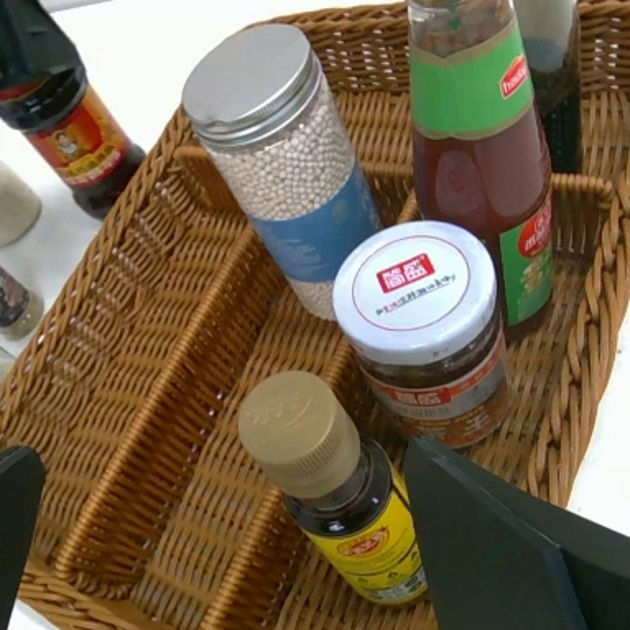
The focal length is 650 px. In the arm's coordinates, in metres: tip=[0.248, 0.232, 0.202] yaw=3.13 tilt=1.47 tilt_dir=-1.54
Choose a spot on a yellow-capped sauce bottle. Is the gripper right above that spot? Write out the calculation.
Yellow-capped sauce bottle: pixel (341, 482)
Spot straight below the gripper: (339, 563)
Offset right in the image ≈ 0.016 m
Offset up in the image ≈ 0.008 m
Image right, in the arm's axes = (cos(yaw), sin(yaw)) = (cos(3.13), sin(3.13)) = (-1.000, 0.012)
Image up, in the arm's axes = (-sin(yaw), cos(yaw)) = (-0.012, -1.000)
Move = offset right · image right + offset up · image up = 0.016 · (-1.000, 0.012) + 0.008 · (-0.012, -1.000) = (-0.016, -0.008) m
Goal = tip + move = (0.248, 0.232) + (-0.016, -0.008) = (0.232, 0.224) m
Distance to move = √((-0.016)² + (-0.008)²) = 0.018 m
Lined up (within 0.02 m)? 0.018 < 0.02, so yes
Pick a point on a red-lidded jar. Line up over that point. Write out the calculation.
Red-lidded jar: pixel (60, 112)
Spot straight below the gripper: (339, 563)
Offset right in the image ≈ -0.151 m
Offset up in the image ≈ 0.305 m
Image right, in the arm's axes = (cos(yaw), sin(yaw)) = (cos(3.13), sin(3.13)) = (-1.000, 0.012)
Image up, in the arm's axes = (-sin(yaw), cos(yaw)) = (-0.012, -1.000)
Move = offset right · image right + offset up · image up = -0.151 · (-1.000, 0.012) + 0.305 · (-0.012, -1.000) = (0.147, -0.307) m
Goal = tip + move = (0.248, 0.232) + (0.147, -0.307) = (0.395, -0.075) m
Distance to move = √(0.147² + (-0.307)²) = 0.340 m
Already lined up (within 0.02 m)? 0.340 ≥ 0.02, so no
